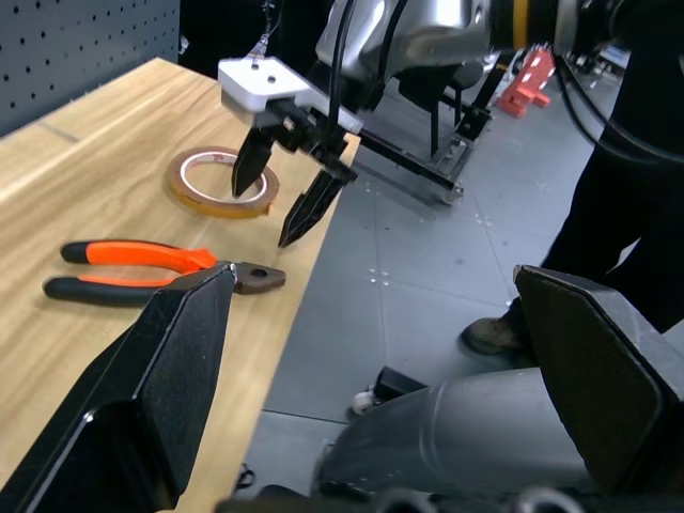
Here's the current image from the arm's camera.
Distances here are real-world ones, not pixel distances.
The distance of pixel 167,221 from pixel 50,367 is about 14.4 cm.
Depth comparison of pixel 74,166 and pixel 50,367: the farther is pixel 74,166.
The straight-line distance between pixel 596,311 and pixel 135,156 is 40.3 cm.
